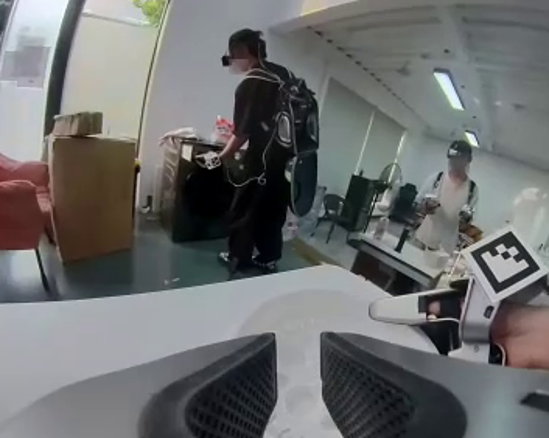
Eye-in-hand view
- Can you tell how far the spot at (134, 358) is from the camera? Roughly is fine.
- About 21 cm from the camera.
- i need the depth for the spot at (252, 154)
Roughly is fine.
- Roughly 135 cm.
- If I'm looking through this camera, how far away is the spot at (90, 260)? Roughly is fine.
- Close to 141 cm.
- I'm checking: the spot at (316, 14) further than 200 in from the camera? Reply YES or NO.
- NO
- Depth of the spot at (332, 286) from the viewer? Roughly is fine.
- It's roughly 44 cm from the lens.
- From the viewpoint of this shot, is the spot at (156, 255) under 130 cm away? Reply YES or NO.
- NO
